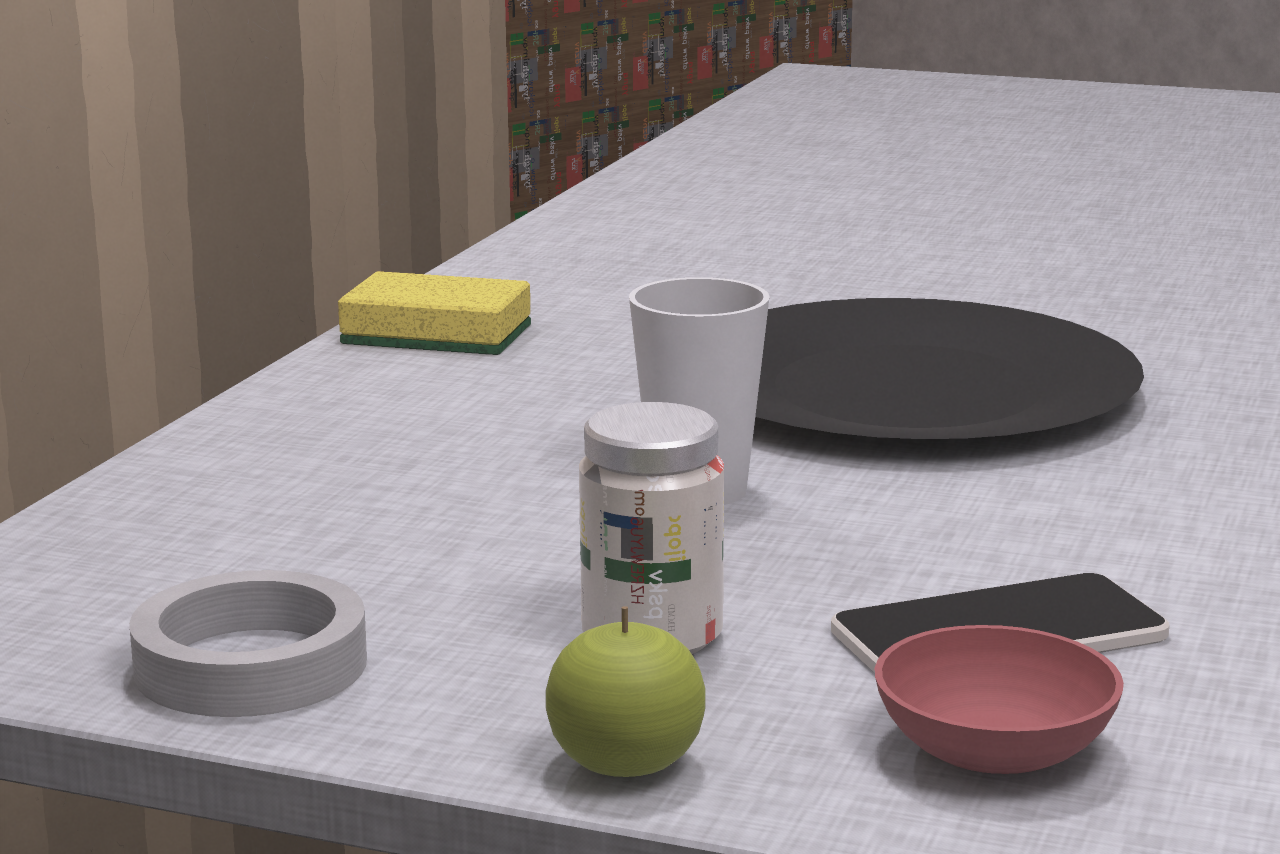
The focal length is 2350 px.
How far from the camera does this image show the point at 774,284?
5.228 ft

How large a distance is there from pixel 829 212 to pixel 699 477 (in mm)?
810

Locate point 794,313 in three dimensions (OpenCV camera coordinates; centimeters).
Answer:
(9.7, -7.1, 147.3)

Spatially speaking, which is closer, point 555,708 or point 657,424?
point 555,708

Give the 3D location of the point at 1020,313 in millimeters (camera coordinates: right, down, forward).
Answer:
(238, -71, 1465)

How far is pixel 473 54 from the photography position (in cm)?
240.7

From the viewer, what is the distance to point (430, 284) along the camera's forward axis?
1.49 m

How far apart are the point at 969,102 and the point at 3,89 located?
3.000ft

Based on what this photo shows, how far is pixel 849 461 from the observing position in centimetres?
126.3

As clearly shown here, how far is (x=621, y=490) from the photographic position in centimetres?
99.5

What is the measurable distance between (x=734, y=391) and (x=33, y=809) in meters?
0.86

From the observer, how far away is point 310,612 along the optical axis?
3.439 feet

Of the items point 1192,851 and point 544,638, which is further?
point 544,638

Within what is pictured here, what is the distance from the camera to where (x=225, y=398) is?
4.496 feet

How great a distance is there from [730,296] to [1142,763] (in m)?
0.38

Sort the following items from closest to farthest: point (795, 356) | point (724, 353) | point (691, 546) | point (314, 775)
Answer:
point (314, 775)
point (691, 546)
point (724, 353)
point (795, 356)

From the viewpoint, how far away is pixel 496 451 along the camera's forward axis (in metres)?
1.28

